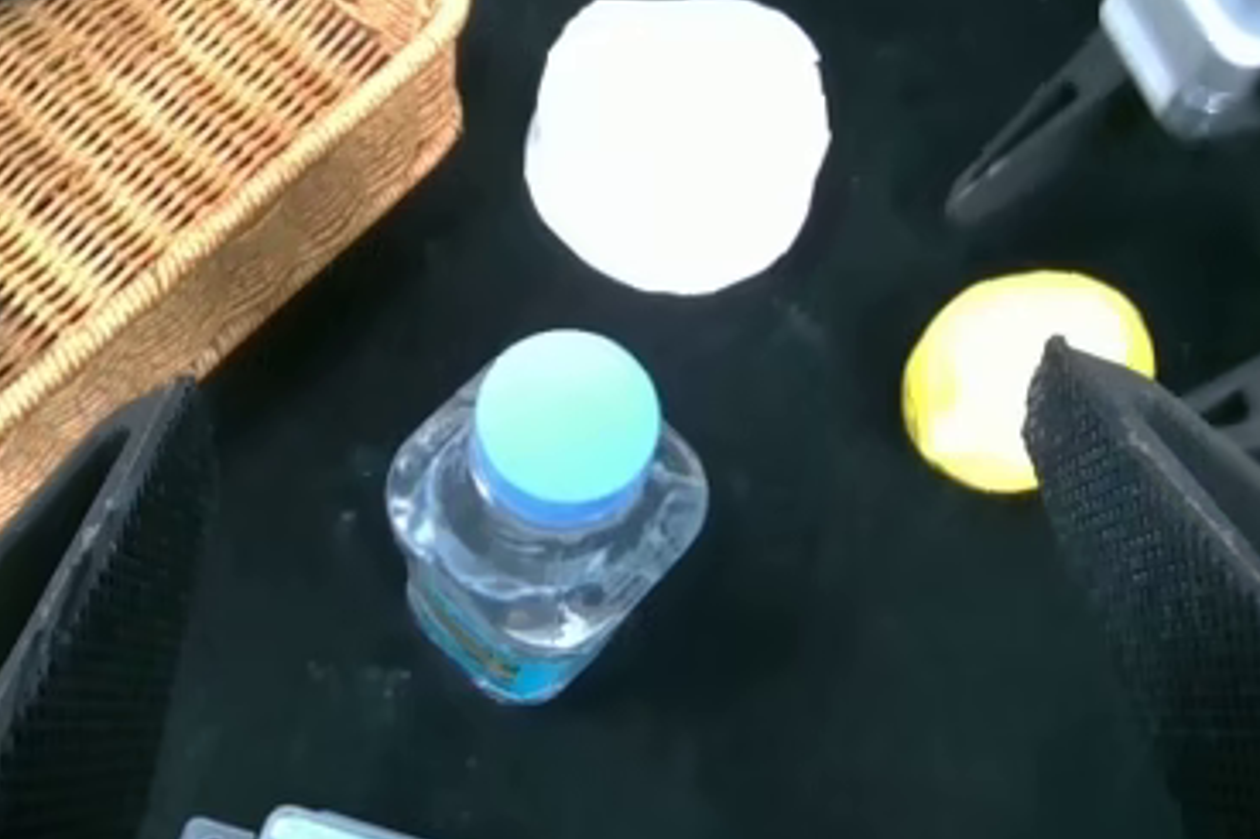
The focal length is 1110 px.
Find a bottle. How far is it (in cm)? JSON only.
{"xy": [546, 494], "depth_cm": 18.3}
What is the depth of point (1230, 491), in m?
0.096
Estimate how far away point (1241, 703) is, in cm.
8.8
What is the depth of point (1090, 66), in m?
0.319
